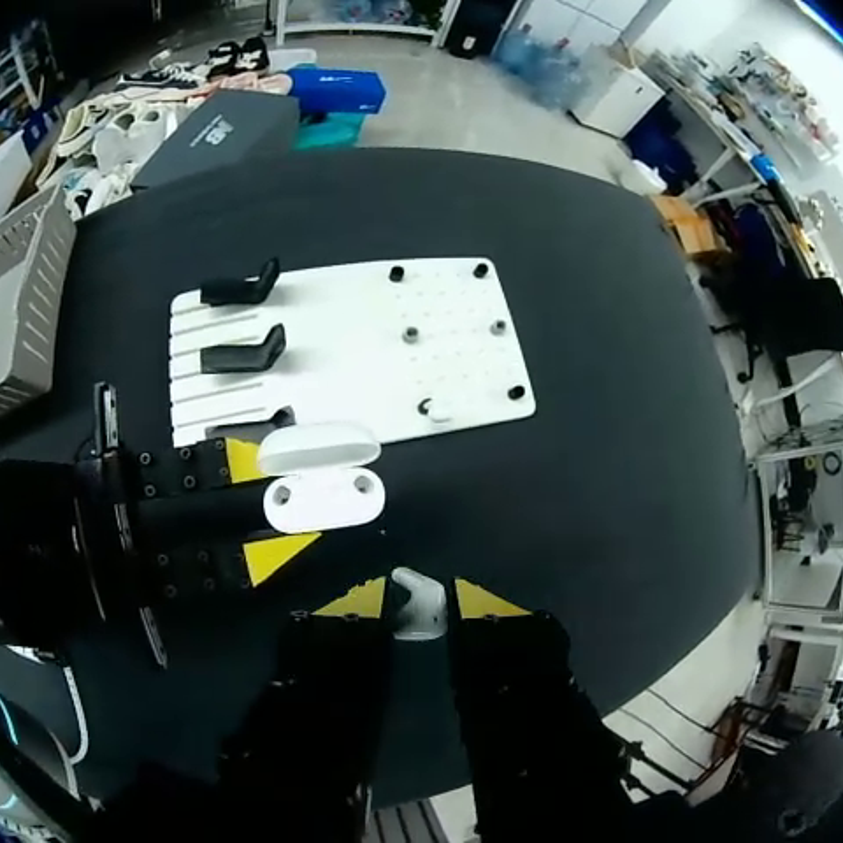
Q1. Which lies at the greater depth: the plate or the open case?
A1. The plate.

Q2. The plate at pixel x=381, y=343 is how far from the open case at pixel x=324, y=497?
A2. Around 17.8 centimetres.

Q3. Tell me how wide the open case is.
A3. Around 3.9 centimetres.

